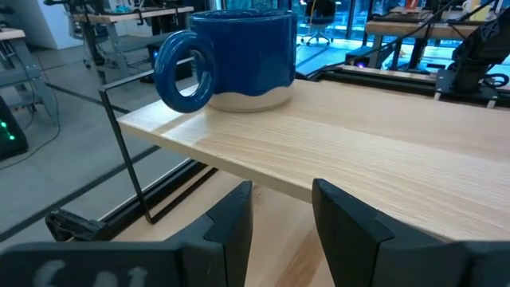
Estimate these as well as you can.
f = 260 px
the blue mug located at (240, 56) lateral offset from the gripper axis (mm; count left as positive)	+26
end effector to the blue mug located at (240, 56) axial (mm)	144
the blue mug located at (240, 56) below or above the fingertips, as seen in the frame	above
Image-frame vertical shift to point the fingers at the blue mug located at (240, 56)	up
